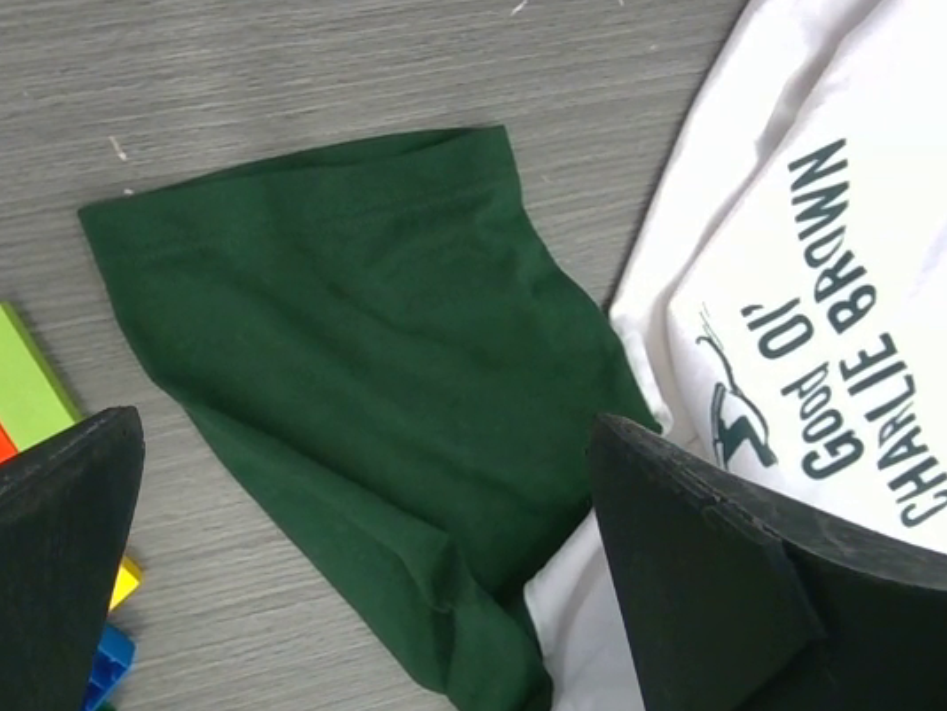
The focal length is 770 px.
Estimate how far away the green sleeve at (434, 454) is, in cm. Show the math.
Actual size ~ 23.3 cm
Edge pixels: (273, 158), (535, 639)
Size in the image = sqrt((535 - 273)**2 + (639 - 158)**2) = 548 px
Depth = focal length * actual size / size in the image = 770 * 23.3 / 548 = 32.7 cm
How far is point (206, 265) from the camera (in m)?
0.311
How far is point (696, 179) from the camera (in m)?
0.342
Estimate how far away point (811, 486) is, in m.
0.362
